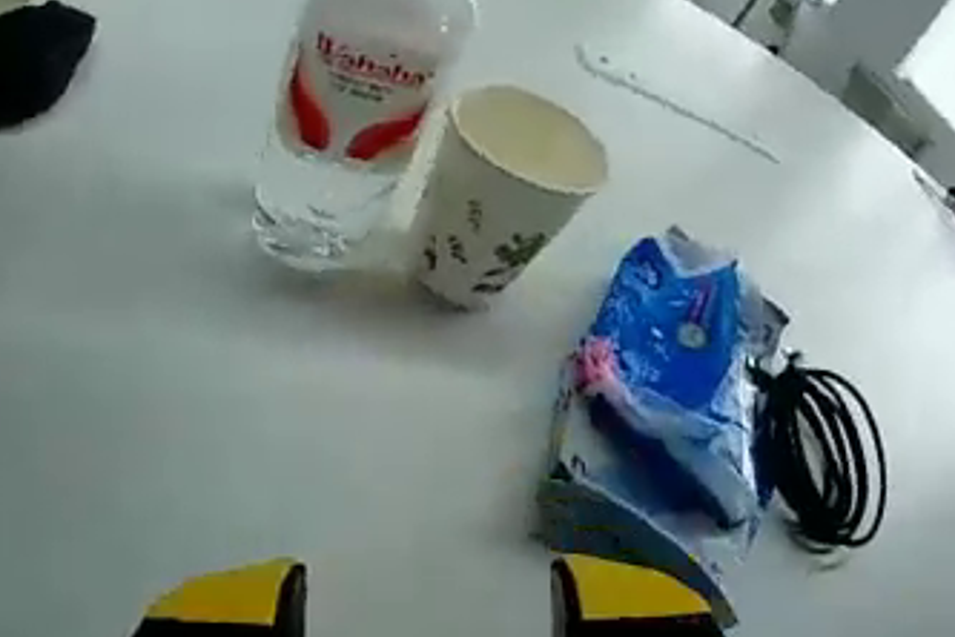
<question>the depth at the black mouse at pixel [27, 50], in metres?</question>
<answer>Approximately 0.235 metres</answer>
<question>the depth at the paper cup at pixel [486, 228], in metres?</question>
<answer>Approximately 0.228 metres</answer>
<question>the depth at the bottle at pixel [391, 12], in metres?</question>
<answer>Approximately 0.164 metres</answer>
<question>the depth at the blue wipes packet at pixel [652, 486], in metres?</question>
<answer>Approximately 0.221 metres</answer>
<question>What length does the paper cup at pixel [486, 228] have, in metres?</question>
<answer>Approximately 0.096 metres</answer>
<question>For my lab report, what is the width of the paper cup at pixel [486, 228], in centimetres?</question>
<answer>Approximately 5.5 centimetres</answer>
